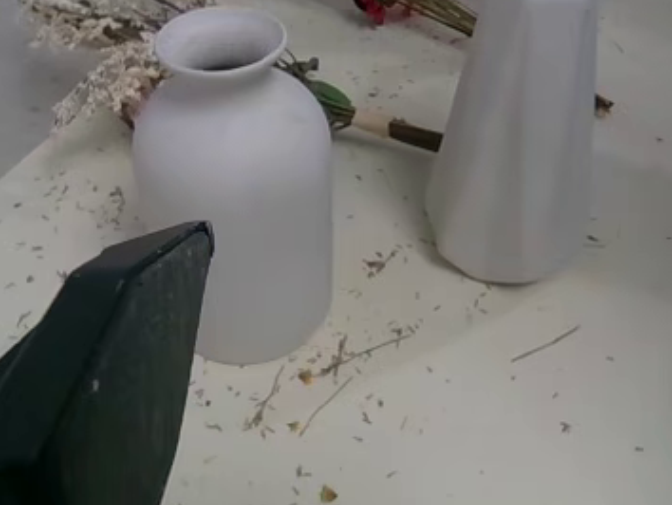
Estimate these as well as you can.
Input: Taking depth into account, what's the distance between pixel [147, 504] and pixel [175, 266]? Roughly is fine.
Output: About 3 centimetres.
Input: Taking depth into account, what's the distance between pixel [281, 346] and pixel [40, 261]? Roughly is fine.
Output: About 13 centimetres.
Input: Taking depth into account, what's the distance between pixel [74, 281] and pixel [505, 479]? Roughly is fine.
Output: About 23 centimetres.
